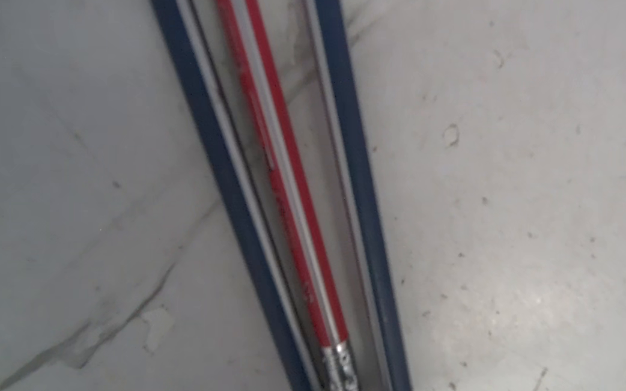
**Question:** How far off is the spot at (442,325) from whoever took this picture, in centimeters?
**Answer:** 9.3 cm

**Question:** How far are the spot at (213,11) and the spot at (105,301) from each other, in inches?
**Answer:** 2.4 in

